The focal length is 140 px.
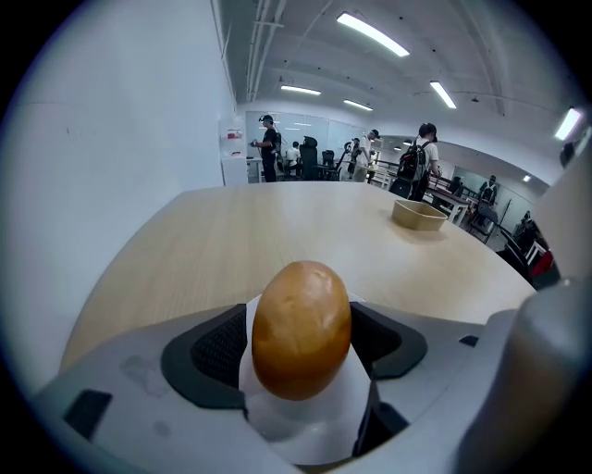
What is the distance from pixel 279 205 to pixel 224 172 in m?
1.448

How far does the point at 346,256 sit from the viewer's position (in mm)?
206

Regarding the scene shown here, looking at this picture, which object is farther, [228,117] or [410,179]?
[410,179]

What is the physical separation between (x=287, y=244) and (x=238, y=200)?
274mm

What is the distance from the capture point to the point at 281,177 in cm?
435.0

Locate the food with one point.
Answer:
(302, 329)

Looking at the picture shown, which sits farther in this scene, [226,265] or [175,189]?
[175,189]

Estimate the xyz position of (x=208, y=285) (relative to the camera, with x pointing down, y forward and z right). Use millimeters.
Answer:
(59, 147, -108)

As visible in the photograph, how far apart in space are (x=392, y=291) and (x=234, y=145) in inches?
70.72

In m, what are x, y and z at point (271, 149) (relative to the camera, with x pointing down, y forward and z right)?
(-1.713, 2.459, -0.522)

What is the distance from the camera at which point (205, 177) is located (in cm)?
84.0

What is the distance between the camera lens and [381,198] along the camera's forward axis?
0.517 meters

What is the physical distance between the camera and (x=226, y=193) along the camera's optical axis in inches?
18.62

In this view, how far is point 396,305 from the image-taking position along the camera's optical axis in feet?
0.440

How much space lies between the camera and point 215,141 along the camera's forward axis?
3.505ft

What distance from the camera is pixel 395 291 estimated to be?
0.151 meters

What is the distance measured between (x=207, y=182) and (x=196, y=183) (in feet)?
0.805

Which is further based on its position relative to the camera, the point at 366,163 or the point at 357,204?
the point at 366,163
